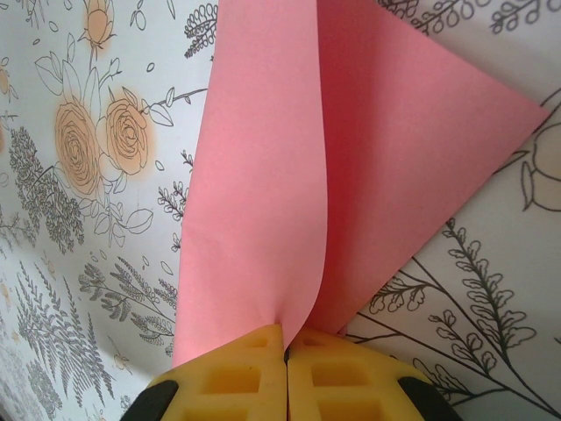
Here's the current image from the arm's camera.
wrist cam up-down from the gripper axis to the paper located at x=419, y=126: Up 6.0 cm.
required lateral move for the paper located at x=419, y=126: Right.
